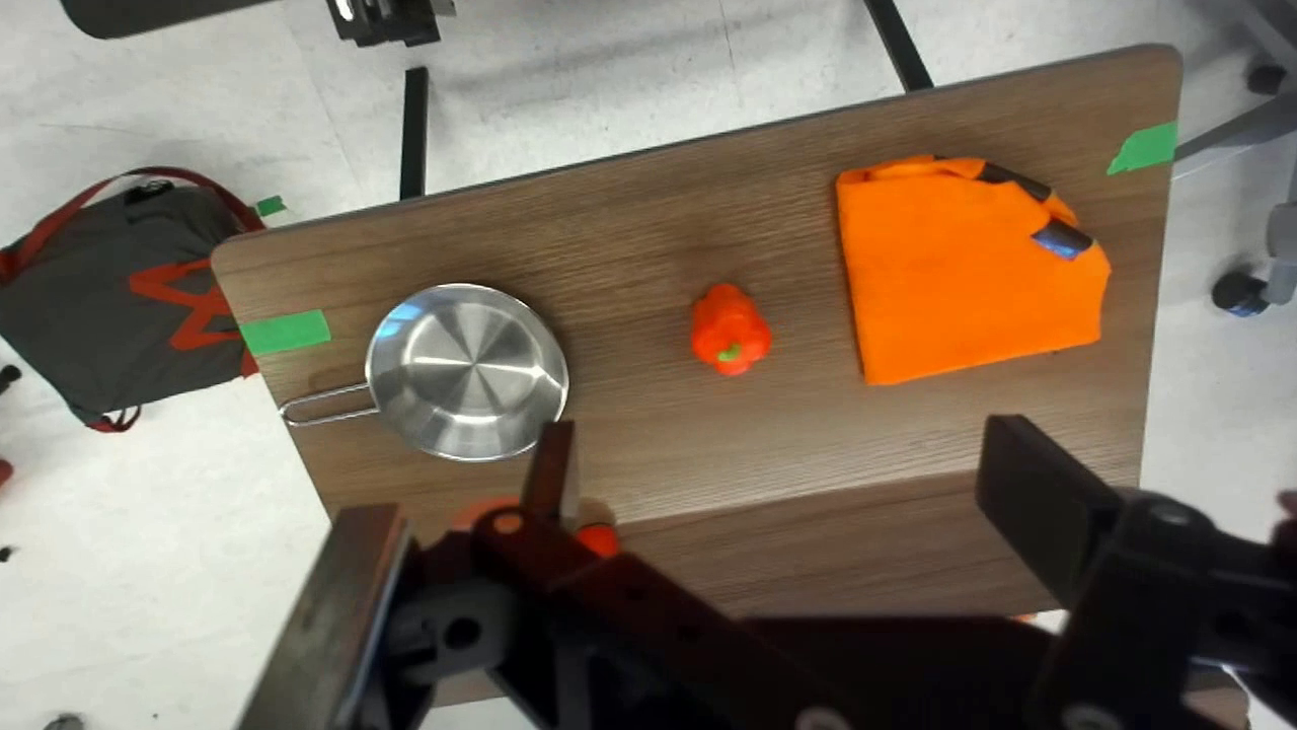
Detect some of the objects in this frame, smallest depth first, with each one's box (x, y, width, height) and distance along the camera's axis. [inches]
1. orange-red object: [692, 284, 79, 92]; 18.3 in
2. orange cloth: [836, 156, 275, 228]; 19.5 in
3. stainless steel pan: [280, 284, 289, 177]; 20.8 in
4. gray bag: [0, 167, 263, 265]; 43.4 in

